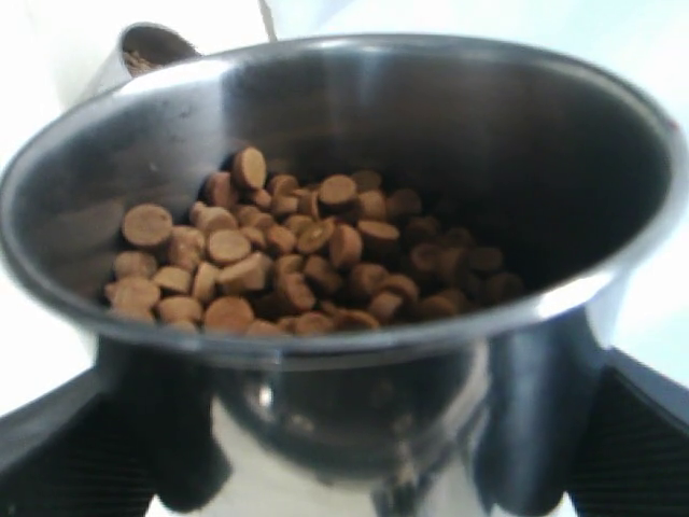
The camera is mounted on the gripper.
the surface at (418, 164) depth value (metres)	0.139
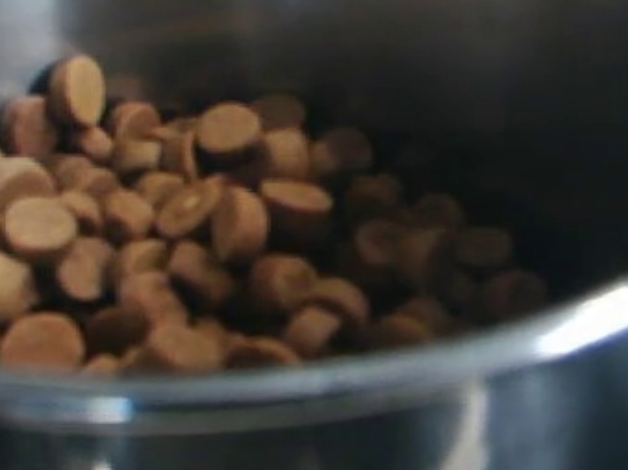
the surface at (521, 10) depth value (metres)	0.126
